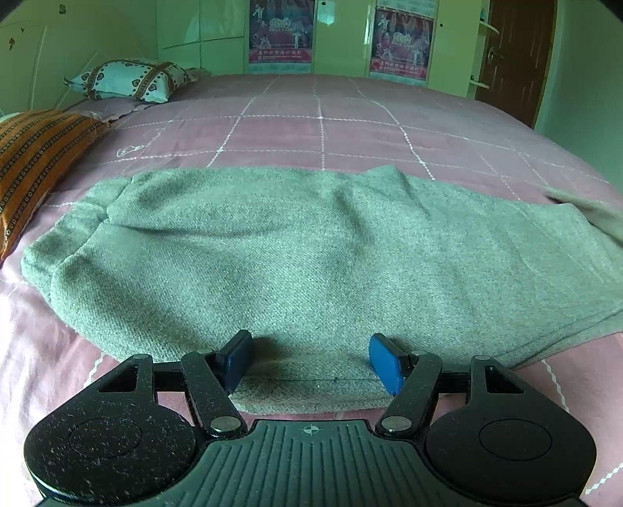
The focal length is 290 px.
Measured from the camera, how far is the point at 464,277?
0.682 feet

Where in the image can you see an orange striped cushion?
(33,155)

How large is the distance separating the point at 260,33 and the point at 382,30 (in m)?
0.76

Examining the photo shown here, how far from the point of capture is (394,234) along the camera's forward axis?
0.24m

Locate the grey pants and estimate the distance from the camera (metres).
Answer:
(311, 257), 0.209 metres

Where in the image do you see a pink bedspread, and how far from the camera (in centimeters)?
(319,132), 44.1 centimeters

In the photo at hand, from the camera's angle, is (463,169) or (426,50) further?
(426,50)

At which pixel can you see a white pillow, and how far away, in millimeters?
(130, 79), 574 millimeters

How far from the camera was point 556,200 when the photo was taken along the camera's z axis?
1.229 ft

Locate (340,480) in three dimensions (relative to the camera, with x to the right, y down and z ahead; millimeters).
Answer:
(5, 41, 47)

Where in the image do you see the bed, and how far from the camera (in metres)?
(350, 132), 0.448 metres

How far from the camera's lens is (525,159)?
0.50 metres

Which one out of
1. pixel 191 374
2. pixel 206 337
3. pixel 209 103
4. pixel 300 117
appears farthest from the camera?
pixel 209 103

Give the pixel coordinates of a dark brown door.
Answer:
(513,58)

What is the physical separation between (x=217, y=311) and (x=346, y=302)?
0.265 feet

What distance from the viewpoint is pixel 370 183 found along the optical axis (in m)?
0.29

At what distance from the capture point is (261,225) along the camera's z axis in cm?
22.4

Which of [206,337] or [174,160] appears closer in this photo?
[206,337]

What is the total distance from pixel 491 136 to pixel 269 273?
69.6 centimetres

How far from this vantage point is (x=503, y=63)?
1.72 m

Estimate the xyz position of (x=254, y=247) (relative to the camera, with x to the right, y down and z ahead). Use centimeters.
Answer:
(-4.5, -1.8, 21.0)

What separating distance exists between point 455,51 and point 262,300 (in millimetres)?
2180

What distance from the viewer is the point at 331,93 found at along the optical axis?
686 mm
